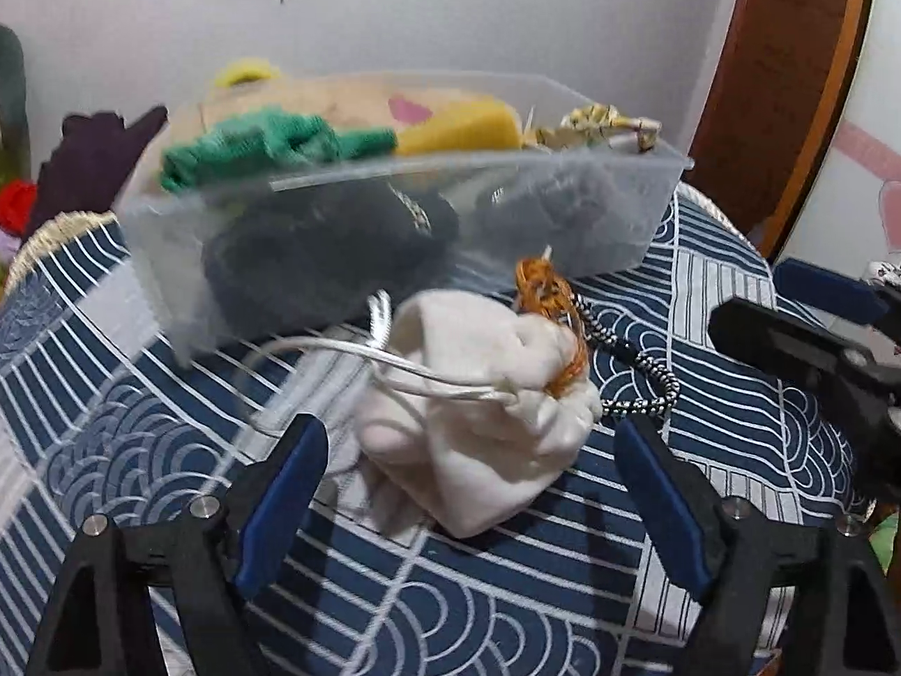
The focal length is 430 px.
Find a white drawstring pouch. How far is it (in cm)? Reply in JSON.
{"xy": [473, 442], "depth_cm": 10.5}
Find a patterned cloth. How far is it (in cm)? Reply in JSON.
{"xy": [535, 637], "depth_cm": 9.7}
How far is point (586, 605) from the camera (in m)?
0.106
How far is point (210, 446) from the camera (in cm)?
13.0
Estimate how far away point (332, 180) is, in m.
0.130
